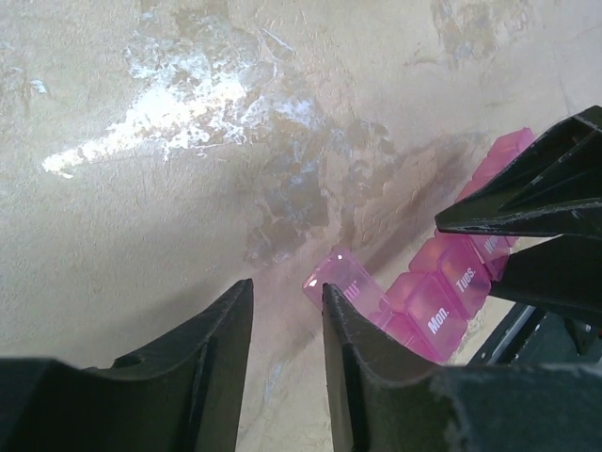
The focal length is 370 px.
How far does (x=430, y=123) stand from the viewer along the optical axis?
10.40 inches

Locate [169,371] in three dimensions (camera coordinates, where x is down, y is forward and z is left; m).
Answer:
(0.024, 0.062, 0.023)

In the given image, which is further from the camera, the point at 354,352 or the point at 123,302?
the point at 123,302

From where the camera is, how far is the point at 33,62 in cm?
14.1

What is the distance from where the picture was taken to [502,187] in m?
0.186

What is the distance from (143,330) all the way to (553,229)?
0.182 m

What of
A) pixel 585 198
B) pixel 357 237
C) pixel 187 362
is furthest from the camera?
pixel 357 237

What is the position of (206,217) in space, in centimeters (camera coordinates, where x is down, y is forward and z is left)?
(-0.6, 18.0, 4.9)

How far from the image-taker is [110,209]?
157 mm

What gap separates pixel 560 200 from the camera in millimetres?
155

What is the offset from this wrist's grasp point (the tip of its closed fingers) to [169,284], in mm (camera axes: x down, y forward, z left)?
(2, 24, 56)

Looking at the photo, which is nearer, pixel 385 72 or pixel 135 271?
pixel 135 271

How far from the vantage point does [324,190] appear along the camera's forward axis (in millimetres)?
217

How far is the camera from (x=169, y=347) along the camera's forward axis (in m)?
0.081

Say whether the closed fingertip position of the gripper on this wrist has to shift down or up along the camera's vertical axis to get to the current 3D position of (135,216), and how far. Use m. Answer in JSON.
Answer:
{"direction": "up", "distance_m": 0.030}

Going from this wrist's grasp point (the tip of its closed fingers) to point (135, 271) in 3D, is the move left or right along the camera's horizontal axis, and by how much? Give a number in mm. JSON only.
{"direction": "left", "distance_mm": 69}

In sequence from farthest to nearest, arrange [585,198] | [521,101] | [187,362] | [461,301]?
[521,101] > [461,301] > [585,198] > [187,362]

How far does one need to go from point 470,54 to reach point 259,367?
0.911 ft

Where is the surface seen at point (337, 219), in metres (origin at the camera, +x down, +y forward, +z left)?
(-0.006, 0.223, -0.018)

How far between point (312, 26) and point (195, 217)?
12.7cm

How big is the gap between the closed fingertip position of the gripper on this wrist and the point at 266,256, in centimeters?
5.3

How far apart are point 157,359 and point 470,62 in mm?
310

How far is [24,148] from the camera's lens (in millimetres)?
140

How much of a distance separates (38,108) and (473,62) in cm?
29.2

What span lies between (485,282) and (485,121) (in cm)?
16.7

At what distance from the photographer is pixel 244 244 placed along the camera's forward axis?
191mm
